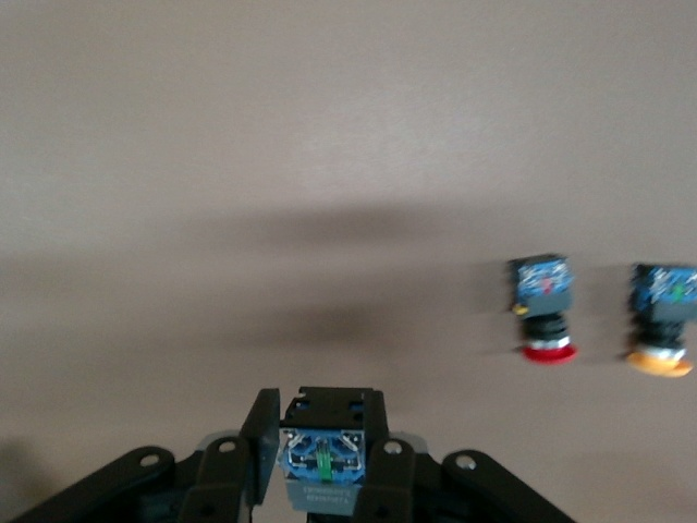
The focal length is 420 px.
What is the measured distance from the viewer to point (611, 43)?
29.3 cm

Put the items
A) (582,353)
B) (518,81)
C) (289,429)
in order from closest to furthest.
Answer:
(289,429) < (518,81) < (582,353)

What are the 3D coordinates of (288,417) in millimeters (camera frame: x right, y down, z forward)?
(-24, 60, 162)

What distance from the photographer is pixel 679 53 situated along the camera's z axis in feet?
0.959

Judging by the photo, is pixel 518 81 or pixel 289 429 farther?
pixel 518 81

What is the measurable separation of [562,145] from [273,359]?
0.279 m

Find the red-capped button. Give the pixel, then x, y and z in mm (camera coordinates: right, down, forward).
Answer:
[545,308], at (140, 33, 304)

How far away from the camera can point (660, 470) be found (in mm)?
355

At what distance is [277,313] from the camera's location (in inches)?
13.53

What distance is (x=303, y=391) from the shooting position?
180 millimetres

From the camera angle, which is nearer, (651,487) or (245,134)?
(245,134)

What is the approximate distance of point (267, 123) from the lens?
0.315m

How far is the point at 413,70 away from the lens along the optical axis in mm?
303

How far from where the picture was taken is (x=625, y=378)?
1.117 ft

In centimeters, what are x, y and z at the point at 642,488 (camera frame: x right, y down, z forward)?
(25.0, 19.4, 35.9)

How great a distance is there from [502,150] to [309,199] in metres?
0.149

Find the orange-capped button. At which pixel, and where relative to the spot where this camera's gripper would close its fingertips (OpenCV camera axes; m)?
[664,321], offset (0.238, -0.017, 0.139)

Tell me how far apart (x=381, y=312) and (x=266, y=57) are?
211 millimetres

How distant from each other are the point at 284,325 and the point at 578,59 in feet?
0.969
